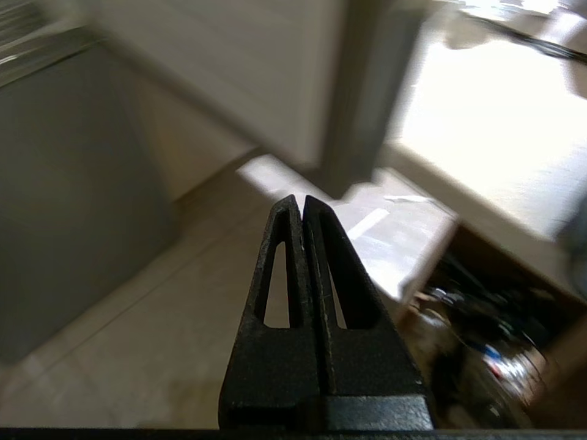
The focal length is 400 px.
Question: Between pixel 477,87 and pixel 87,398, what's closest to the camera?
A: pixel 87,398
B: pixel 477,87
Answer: B

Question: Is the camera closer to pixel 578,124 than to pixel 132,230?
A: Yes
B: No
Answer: A

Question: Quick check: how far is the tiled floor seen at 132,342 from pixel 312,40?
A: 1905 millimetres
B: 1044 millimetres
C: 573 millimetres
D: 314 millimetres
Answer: B

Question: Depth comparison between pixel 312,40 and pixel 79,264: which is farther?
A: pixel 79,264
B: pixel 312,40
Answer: A

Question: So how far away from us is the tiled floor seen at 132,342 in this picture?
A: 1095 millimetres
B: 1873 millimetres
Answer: A

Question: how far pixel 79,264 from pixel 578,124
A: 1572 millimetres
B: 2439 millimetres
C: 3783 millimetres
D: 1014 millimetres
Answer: D

